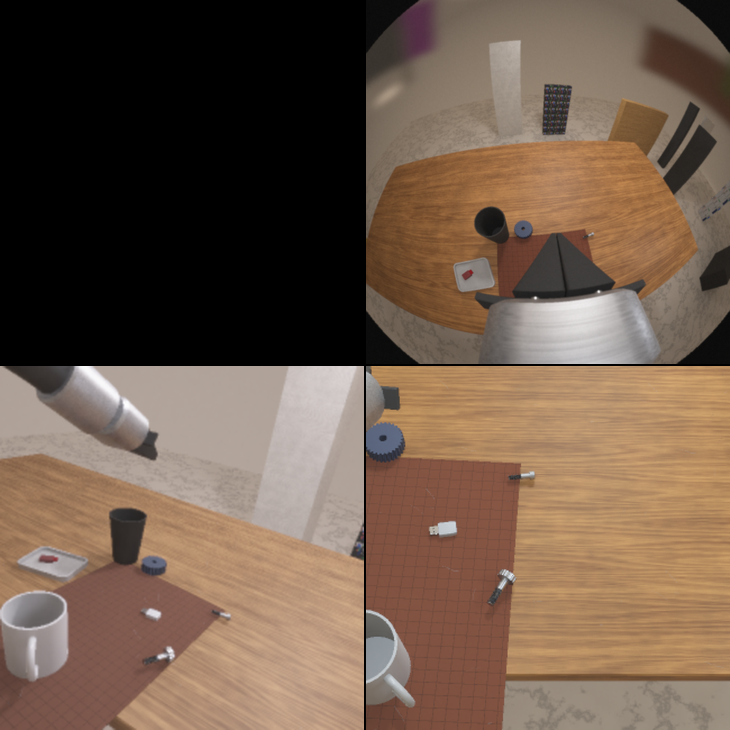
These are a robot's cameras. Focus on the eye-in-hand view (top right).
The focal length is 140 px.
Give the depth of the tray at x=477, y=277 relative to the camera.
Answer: That's 29.8 cm.
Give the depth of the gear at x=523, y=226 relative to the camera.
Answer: That's 39.8 cm.
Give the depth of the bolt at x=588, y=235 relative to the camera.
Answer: That's 39.9 cm.
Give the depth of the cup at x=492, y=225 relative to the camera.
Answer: That's 38.1 cm.
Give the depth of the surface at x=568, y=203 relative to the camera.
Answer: That's 48.3 cm.
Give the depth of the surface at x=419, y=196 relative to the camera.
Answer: That's 44.1 cm.
